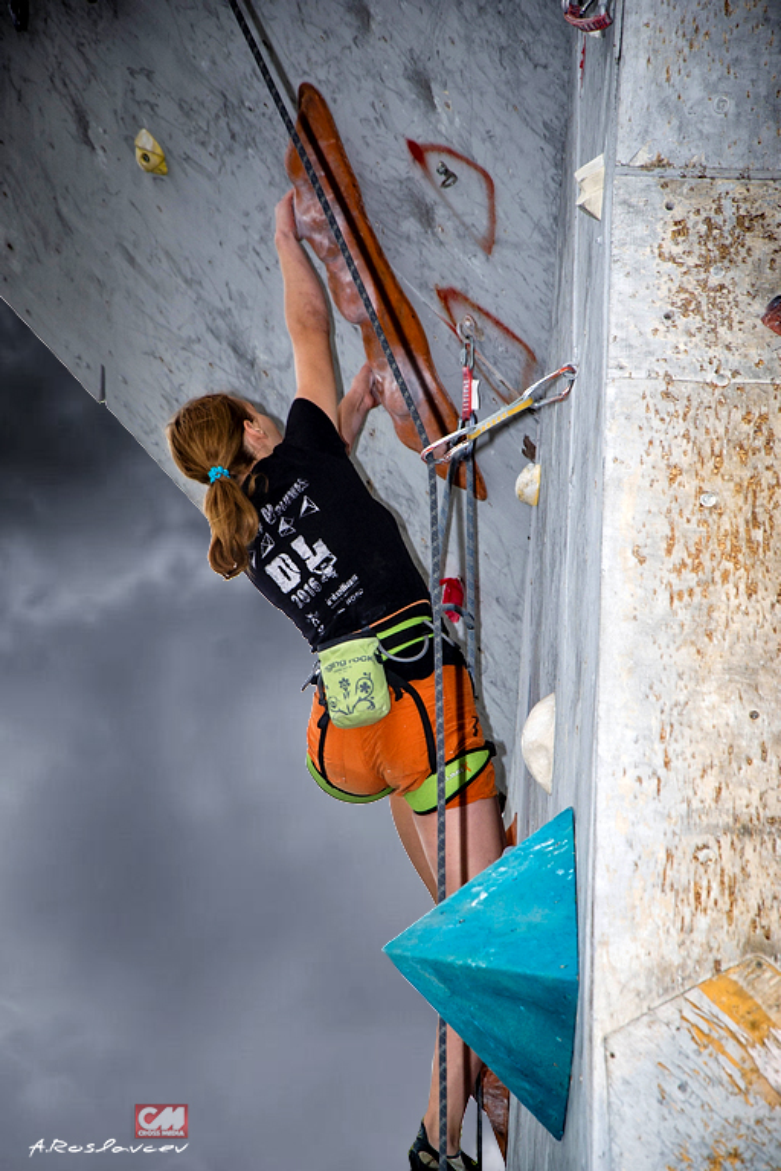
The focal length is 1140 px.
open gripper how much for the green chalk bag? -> 12 cm
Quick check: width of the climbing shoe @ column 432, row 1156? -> 9 cm
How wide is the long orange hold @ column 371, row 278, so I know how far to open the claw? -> 15 cm
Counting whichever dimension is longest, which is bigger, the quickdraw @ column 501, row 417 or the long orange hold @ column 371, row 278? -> the long orange hold
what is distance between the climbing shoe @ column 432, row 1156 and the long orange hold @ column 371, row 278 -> 186 cm
